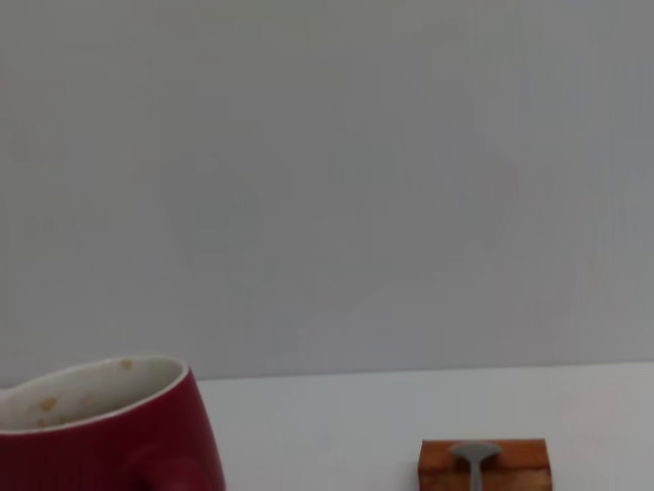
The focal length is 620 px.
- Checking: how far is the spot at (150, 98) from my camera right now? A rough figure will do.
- about 457 mm
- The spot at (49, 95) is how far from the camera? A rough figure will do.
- about 473 mm
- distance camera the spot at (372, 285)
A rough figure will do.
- about 459 mm
